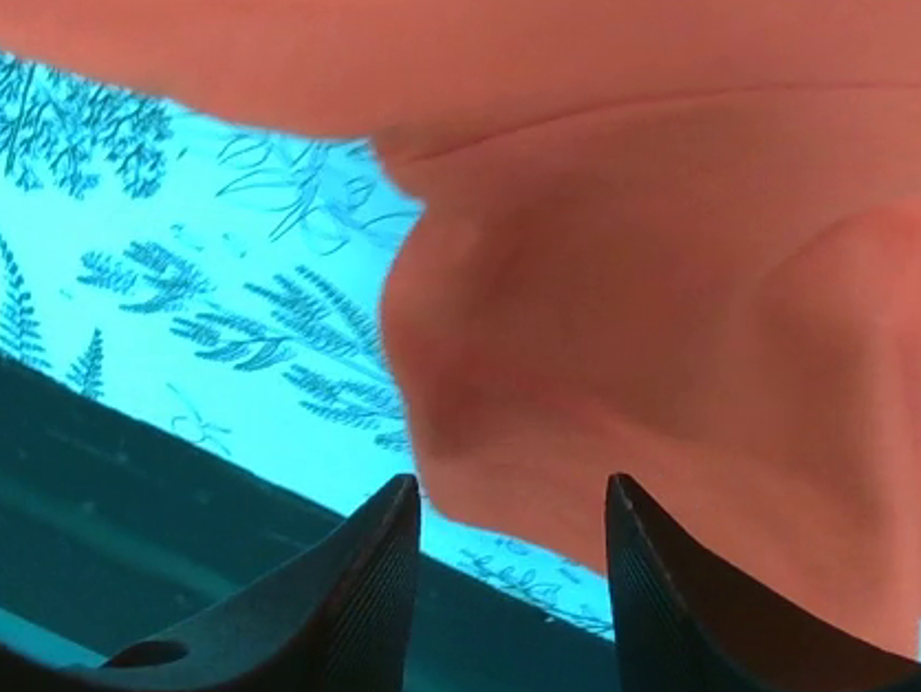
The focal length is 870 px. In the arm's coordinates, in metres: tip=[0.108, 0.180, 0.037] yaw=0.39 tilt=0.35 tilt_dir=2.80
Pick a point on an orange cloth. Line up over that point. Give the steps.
Orange cloth: pixel (809, 153)
Where the gripper would land: (546, 405)
Offset right in the image ≈ 0.038 m
Offset up in the image ≈ 0.057 m
Image right, in the arm's axes = (cos(yaw), sin(yaw)) = (cos(0.39), sin(0.39)) = (0.925, 0.380)
Image up, in the arm's axes = (-sin(yaw), cos(yaw)) = (-0.380, 0.925)
Move = offset right × image right + offset up × image up = 0.038 × (0.925, 0.380) + 0.057 × (-0.380, 0.925) = (0.013, 0.067) m
New position = tip + move = (0.108, 0.180) + (0.013, 0.067) = (0.121, 0.247) m
Length of the move = √(0.013² + 0.067²) = 0.068 m
Lined up before moving (within 0.02 m)? 0.068 ≥ 0.02, so no
